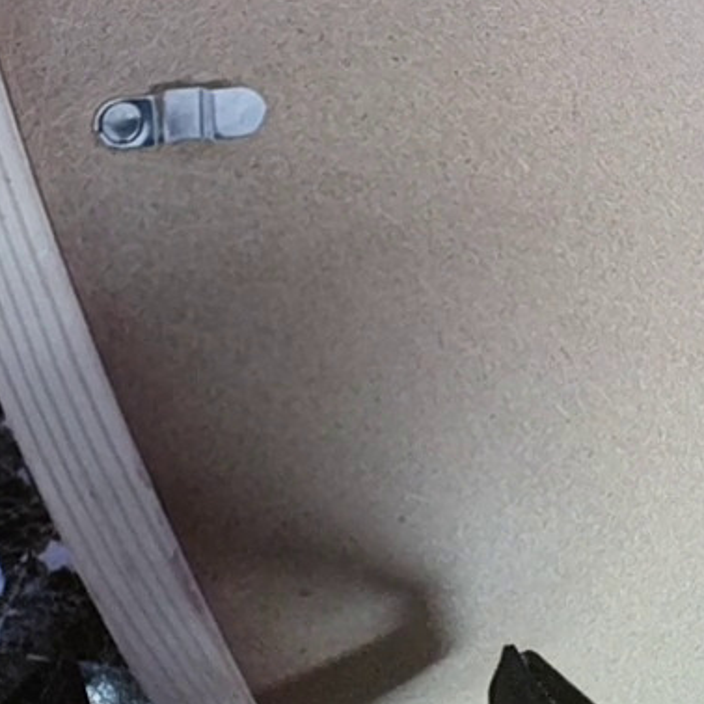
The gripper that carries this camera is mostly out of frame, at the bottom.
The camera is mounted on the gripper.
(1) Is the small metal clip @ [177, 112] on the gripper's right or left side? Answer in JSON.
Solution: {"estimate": "left"}
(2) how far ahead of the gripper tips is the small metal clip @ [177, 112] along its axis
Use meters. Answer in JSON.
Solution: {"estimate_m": 0.030}
